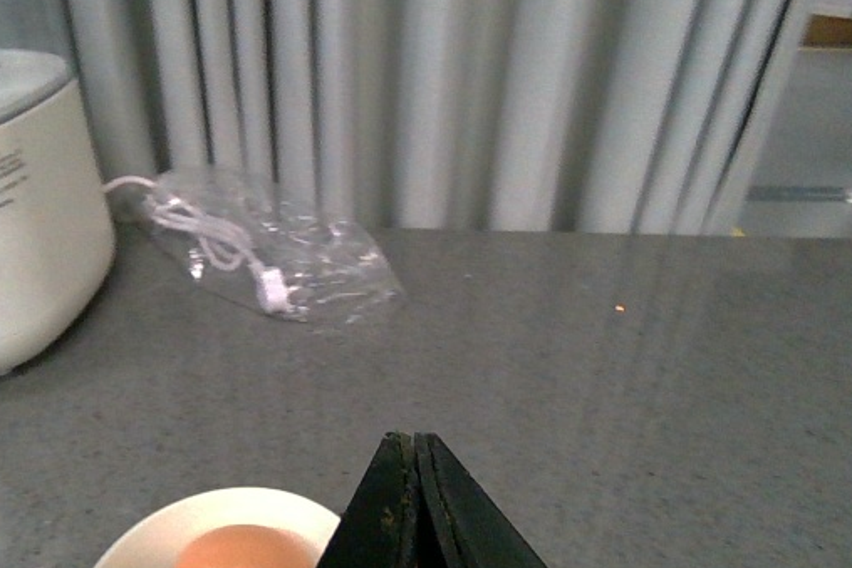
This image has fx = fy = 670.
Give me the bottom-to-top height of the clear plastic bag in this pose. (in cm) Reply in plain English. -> In this pose, the height of the clear plastic bag is 5.6 centimeters.
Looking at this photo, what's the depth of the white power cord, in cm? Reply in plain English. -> From the lens, the white power cord is about 53.6 centimeters away.
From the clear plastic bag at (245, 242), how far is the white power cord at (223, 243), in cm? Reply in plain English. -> Going straight from the clear plastic bag at (245, 242) to the white power cord at (223, 243) covers 2.0 centimeters.
